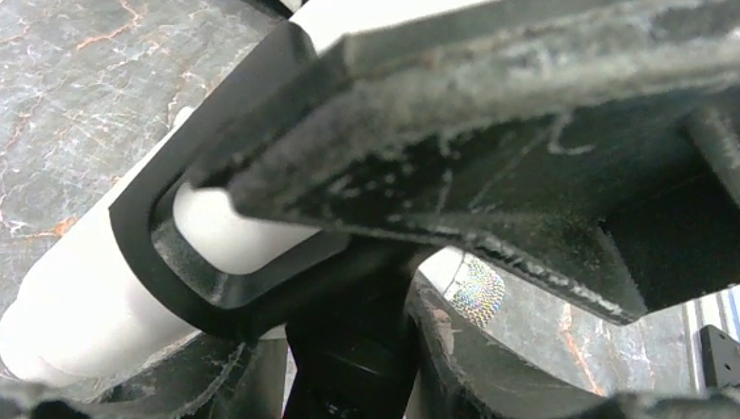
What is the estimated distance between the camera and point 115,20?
433mm

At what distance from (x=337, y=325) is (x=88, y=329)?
0.042 meters

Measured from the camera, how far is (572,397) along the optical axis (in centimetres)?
6.8

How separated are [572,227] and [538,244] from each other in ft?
0.041

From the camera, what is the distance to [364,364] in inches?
3.54

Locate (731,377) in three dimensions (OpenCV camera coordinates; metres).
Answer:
(0.295, 0.138, 0.470)

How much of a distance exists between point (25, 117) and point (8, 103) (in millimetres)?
15

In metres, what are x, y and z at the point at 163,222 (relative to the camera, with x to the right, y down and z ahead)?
(-0.028, 0.002, 0.076)

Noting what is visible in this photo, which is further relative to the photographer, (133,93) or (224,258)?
(133,93)

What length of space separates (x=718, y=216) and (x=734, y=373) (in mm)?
485

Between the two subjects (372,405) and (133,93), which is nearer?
(372,405)

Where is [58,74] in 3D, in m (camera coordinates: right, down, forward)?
(-0.204, -0.089, 0.363)

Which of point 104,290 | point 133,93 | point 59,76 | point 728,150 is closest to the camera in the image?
point 728,150

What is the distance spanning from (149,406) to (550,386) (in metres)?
0.051

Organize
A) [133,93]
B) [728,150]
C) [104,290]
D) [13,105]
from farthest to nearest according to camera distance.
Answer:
1. [133,93]
2. [13,105]
3. [104,290]
4. [728,150]

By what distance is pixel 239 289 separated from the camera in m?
0.080

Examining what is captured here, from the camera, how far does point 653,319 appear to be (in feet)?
1.615

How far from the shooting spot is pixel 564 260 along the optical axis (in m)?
0.078

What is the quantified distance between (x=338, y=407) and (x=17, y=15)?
0.412 metres

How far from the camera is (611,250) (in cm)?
9.1

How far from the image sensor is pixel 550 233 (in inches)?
3.03

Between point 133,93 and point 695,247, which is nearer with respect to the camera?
point 695,247

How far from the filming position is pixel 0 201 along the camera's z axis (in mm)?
279
